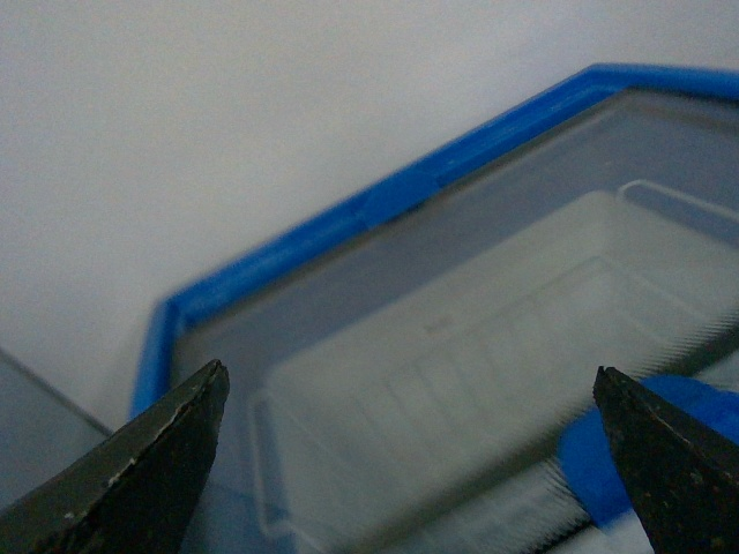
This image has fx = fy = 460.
[request] Find the difference in distance from the camera, point 191,256 versus point 449,231. Answer in a sentence.
[reply] Point 191,256 is farther by 8 centimetres.
[request] Which is farther from the spot the photo was taken from, point 380,59 or point 144,464? Answer in a sentence.
[reply] Point 380,59, it's more distant.
[request] Work out how far point 372,120 is from the camera's viewpoint. Tell me briefly.
[reply] 45 centimetres, roughly.
[request] If I'm looking through this camera, how far away is point 207,319? Answer in a sentence.
[reply] Its depth is about 43 centimetres.
[request] Compute the depth of point 16,404 in camera coordinates. Tell me briefly.
[reply] 47 centimetres.
